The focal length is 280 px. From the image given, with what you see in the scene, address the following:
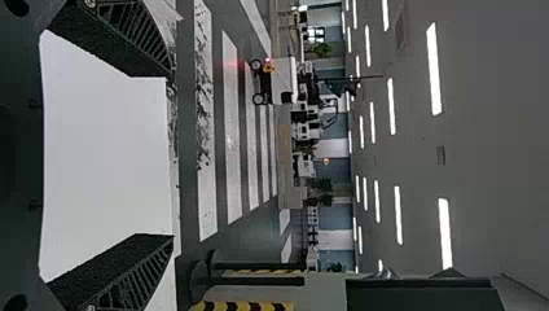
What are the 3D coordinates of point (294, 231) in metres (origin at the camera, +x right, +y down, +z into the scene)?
(0.525, 2.587, 9.453)

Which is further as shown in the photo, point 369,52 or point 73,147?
point 369,52

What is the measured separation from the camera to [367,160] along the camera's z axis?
9586 mm

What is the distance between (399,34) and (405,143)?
6.847ft

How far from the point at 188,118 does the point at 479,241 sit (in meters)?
3.181

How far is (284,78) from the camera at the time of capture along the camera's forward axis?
14.563ft

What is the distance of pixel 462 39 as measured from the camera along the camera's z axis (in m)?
3.149

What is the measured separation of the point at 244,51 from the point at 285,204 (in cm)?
376.8

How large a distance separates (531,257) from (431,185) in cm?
200.4

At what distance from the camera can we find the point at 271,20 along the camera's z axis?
6629mm

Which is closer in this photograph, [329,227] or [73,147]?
[73,147]

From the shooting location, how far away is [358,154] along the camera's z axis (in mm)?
11540

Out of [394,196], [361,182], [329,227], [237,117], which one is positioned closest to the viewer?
[237,117]

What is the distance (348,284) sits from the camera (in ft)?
4.890

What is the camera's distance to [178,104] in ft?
7.048

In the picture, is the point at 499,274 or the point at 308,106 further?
the point at 308,106

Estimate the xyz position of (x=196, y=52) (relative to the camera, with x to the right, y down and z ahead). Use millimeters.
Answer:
(-739, -910, 2503)

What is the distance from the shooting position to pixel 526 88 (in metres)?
2.243

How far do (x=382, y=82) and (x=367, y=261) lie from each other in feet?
22.251

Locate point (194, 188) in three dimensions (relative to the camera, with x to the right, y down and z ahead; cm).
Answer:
(-70.6, 28.8, 236.4)

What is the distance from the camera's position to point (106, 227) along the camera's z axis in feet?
1.383

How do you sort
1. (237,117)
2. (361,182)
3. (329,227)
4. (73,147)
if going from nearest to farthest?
(73,147), (237,117), (361,182), (329,227)

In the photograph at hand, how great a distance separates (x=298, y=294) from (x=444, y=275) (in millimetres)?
1238
